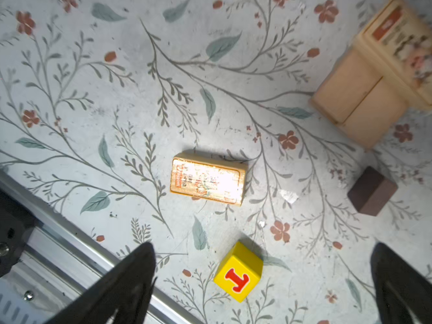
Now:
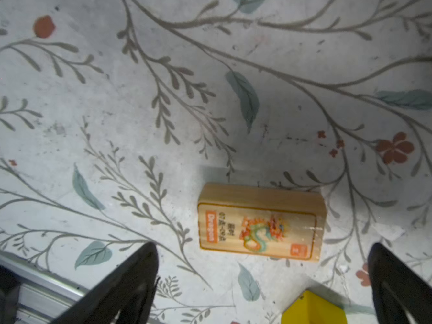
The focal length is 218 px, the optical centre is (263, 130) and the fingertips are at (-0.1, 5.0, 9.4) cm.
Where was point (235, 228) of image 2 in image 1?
[192, 178]
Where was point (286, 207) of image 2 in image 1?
[223, 166]
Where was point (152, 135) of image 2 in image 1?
[154, 120]
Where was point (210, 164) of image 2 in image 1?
[184, 141]
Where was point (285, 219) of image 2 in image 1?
[222, 173]
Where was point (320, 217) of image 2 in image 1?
[243, 173]
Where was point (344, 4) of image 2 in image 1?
[259, 62]
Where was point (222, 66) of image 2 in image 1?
[198, 85]
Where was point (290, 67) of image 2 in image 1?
[233, 89]
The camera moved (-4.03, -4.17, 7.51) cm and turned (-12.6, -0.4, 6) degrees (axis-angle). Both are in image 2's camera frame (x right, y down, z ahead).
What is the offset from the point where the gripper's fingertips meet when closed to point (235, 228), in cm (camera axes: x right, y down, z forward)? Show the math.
Match in image 1: (192, 178)
Lens distortion: small
With the camera's turn undone = (192, 178) rotated by (12.6, 0.4, -6) degrees = (198, 136)
Disparity in y = 136 - 228 = -92 px
Pixels from centre = 136 - 130 = 6 px
Depth = (focal length * move down - pixels from centre * move ahead) / disparity = (218 * (-4.17) - 6 * 7.51) / (-92) = (-909.06 - 45.06) / (-92) = -954.12 / (-92) = 10.4 cm
Right of the camera ~ -1.3 cm
Down from the camera ~ 4.4 cm
From the fingertips = (right, down, depth) - fingertips = (-1.3, 4.4, 10.4) - (-0.1, 5.0, 9.4) = (-1.2, -0.6, 1.0) cm
Between the fingers? maybe
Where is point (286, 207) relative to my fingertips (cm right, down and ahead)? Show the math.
Match in image 1: (223, 166)
Lens distortion: small
With the camera's turn undone = (223, 166) rotated by (12.6, 0.4, -6) degrees = (227, 122)
Disparity in y = 122 - 207 = -85 px
Pixels from centre = 122 - 130 = -8 px
Depth = (focal length * move down - pixels from centre * move ahead) / disparity = (218 * (-4.17) - (-8) * 7.51) / (-85) = (-909.06 - (-60.08)) / (-85) = -848.98 / (-85) = 10.0 cm
Right of the camera ~ 1.0 cm
Down from the camera ~ 3.3 cm
From the fingertips = (right, down, depth) - fingertips = (1.0, 3.3, 10.0) - (-0.1, 5.0, 9.4) = (1.1, -1.7, 0.6) cm
Between the fingers? maybe
